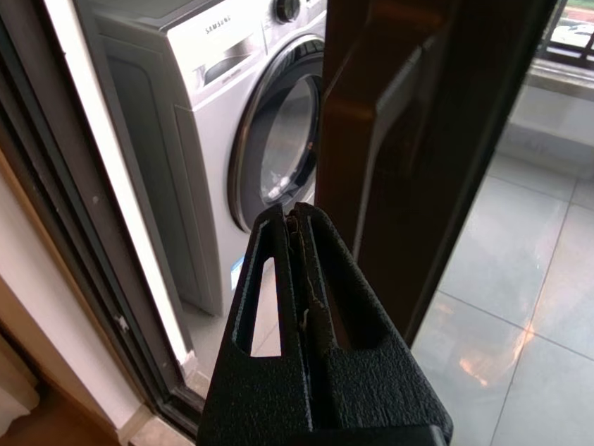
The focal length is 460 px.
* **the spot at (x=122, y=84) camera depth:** 0.798 m
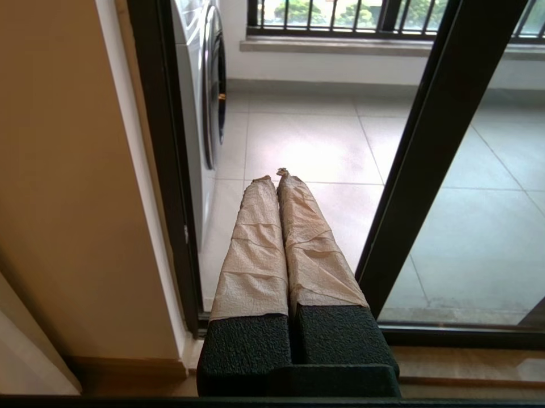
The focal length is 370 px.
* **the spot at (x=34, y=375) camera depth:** 0.666 m
